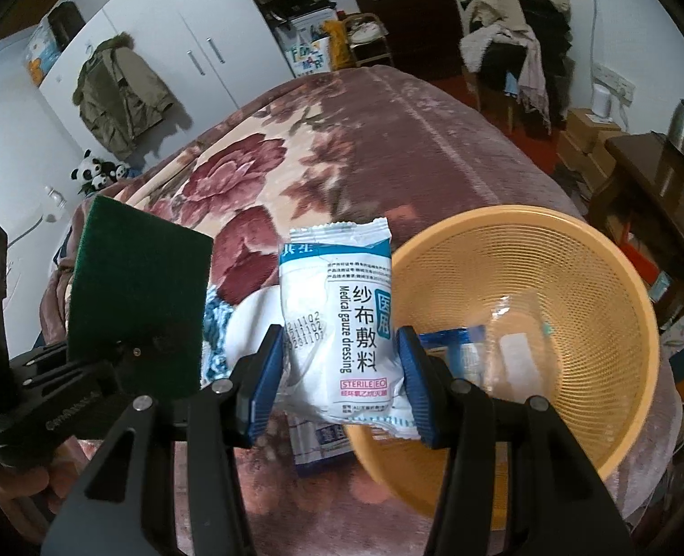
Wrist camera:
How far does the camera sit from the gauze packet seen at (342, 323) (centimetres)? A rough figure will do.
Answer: 10
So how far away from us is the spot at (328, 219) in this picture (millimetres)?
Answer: 455
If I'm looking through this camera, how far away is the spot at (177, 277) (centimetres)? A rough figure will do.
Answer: 16
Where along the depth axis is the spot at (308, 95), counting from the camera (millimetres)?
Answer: 871
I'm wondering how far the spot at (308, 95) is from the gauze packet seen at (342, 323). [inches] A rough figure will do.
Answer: 41
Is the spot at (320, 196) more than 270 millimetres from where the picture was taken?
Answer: yes
